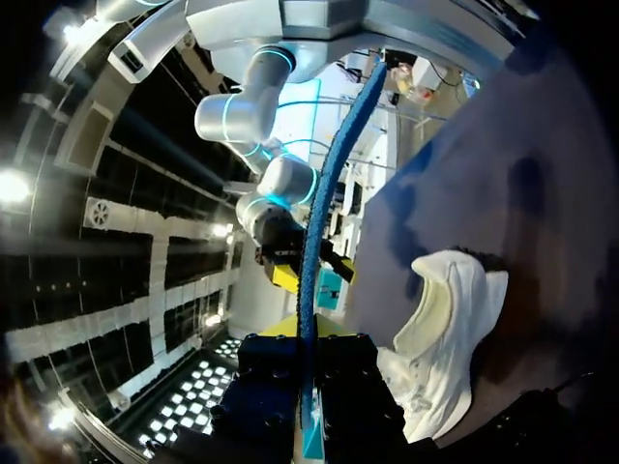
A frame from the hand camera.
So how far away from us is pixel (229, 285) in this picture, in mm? 7538 millimetres.
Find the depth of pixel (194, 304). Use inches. 236.6 inches.
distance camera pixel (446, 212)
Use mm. 319 millimetres.
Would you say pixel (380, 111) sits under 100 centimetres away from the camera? No.
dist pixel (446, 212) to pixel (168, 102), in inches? 219.6 inches.
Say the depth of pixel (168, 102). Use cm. 322.4 centimetres.
